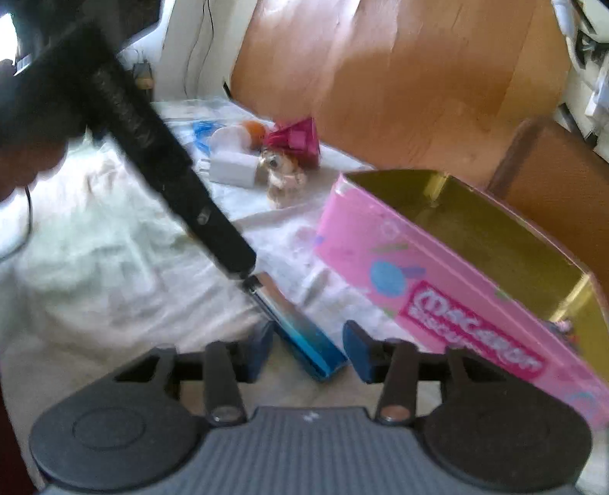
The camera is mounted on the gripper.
Distance from camera to the spot at pixel (226, 74): does it exceed 0.4m?
yep
Tell me how far it is between the tin at (438, 286) and the spot at pixel (193, 292).
0.159m
Please report the distance between the lens and the tin at (438, 286).
0.170m
Depth estimate for the spot at pixel (405, 132), please.
0.482m
I want to know how far the spot at pixel (158, 147) is from the spot at pixel (180, 290).
0.115m
Note to self: check how much farther the spot at pixel (538, 332) is from the camera than the spot at pixel (158, 147).
0.045m
